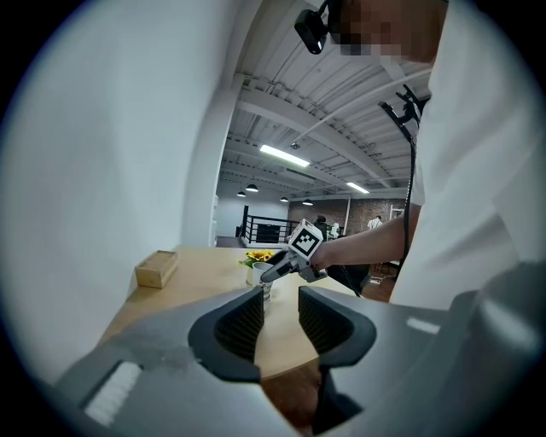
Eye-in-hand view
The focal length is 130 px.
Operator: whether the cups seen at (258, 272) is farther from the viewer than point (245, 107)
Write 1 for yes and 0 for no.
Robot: 0
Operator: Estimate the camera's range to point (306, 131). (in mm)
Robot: Roughly 1739 mm
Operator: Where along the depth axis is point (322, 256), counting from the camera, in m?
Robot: Roughly 0.317 m
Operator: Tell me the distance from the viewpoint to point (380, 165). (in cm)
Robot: Roughly 263.5 cm
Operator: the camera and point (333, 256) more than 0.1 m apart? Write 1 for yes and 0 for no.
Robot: 1
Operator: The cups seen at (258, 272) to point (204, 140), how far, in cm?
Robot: Roughly 141.5 cm
